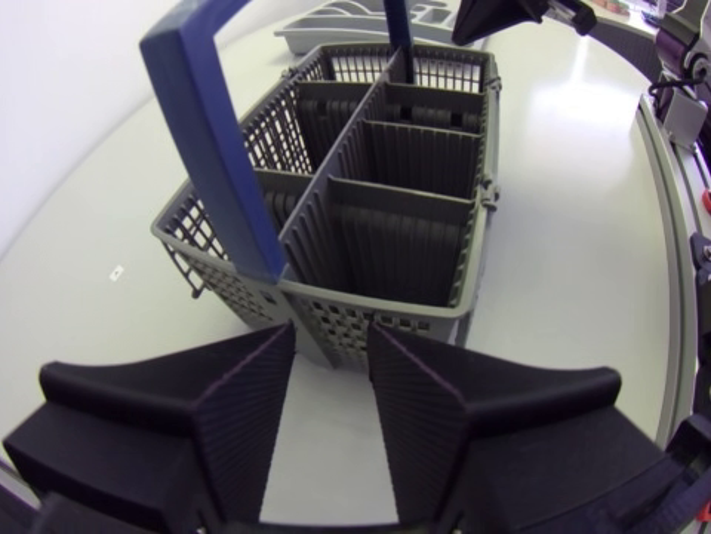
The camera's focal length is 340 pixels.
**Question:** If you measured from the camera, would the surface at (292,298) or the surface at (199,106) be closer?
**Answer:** The surface at (199,106).

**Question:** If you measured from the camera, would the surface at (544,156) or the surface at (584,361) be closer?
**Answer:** The surface at (584,361).

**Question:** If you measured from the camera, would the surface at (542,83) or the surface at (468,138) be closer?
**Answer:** The surface at (468,138).

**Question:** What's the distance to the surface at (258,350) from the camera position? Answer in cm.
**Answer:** Approximately 7.1cm.

